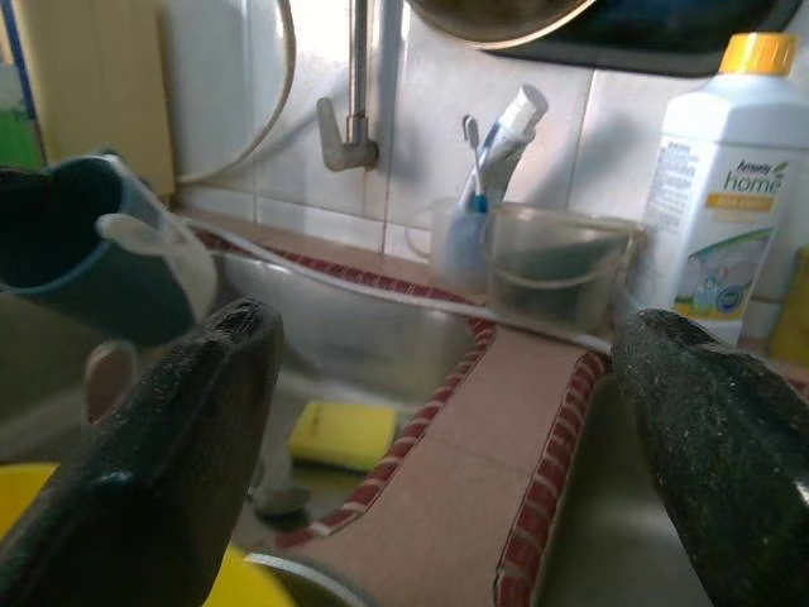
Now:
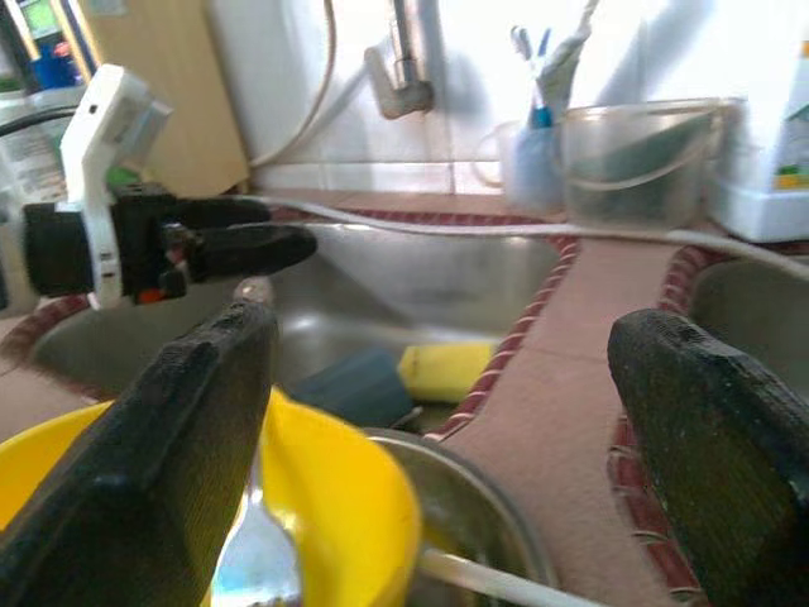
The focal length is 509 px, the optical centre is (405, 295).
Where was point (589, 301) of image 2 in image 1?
[496, 394]
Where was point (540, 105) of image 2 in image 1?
[478, 192]
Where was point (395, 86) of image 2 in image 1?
[342, 140]
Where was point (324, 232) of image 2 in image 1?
[243, 266]
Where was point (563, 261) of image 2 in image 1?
[477, 346]
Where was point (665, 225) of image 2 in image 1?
[574, 328]
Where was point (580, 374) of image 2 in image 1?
[478, 475]
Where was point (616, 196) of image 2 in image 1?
[534, 293]
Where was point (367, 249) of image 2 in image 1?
[285, 293]
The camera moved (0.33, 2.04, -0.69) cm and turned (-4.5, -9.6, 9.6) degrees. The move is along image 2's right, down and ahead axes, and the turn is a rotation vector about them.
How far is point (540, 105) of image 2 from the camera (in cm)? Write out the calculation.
Match in image 1: (478, 192)
Lens distortion: small
With the camera's turn undone = (478, 192) rotated by (4.5, 9.6, -9.6) degrees = (547, 126)
Parallax in y = 126 - 105 = 21 px
Pixels from centre = 126 - 295 = -169 px
Depth = (focal length × move down - pixels from centre × move ahead) / parallax = (509 × 2.04 - (-169) × (-0.69)) / 21 = (1038.36 - 116.61) / 21 = 921.75 / 21 = 43.9 cm
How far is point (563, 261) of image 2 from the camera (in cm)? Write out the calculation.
Match in image 1: (477, 346)
Lens distortion: small
With the camera's turn undone = (477, 346) rotated by (4.5, 9.6, -9.6) degrees = (571, 287)
Parallax in y = 287 - 261 = 26 px
Pixels from centre = 287 - 295 = -8 px
Depth = (focal length × move down - pixels from centre × move ahead) / parallax = (509 × 2.04 - (-8) × (-0.69)) / 26 = (1038.36 - 5.52) / 26 = 1032.84 / 26 = 39.7 cm
